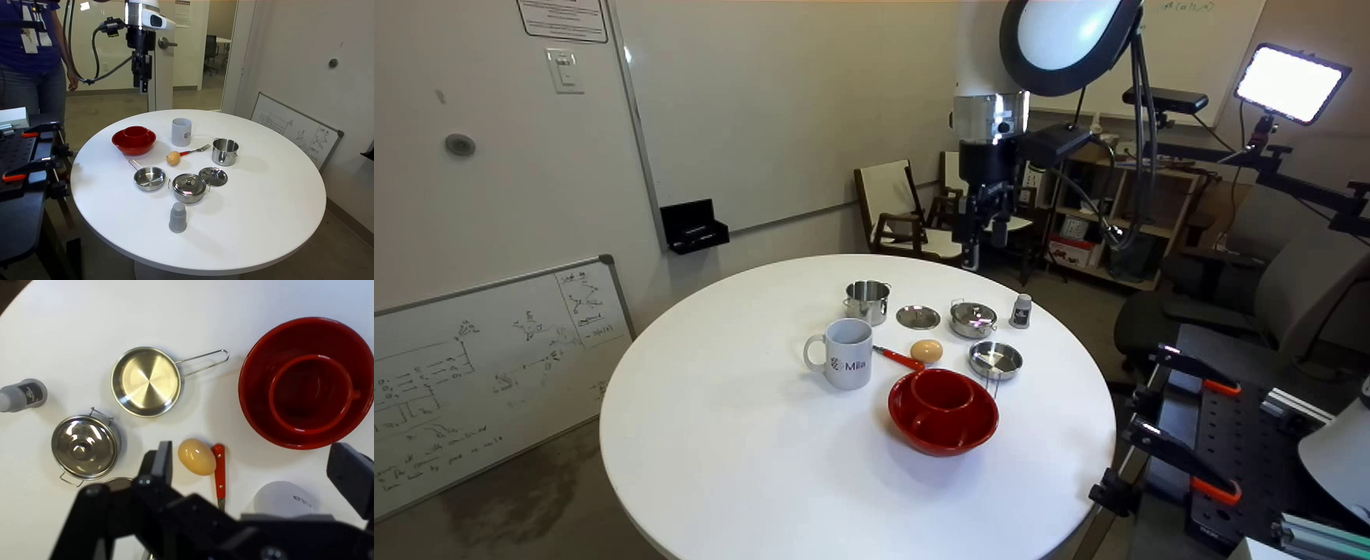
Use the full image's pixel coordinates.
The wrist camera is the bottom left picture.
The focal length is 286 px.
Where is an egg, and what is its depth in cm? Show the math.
Pixel: (197, 456)
Edges: (182, 442), (213, 473)
Apparent size = √((213 − 182)² + (473 − 442)²) = 44 px
Actual size ≈ 6.3 cm
Depth = focal length × actual size ÷ apparent size = 286 × 6.3 ÷ 44 = 40.9 cm
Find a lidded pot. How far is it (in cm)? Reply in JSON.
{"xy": [83, 446], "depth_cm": 41.5}
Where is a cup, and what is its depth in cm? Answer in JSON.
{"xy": [282, 499], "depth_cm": 39.4}
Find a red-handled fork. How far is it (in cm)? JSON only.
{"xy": [219, 470], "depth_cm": 43.5}
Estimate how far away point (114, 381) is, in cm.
40.7
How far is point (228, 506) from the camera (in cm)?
46.0
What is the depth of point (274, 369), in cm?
37.3
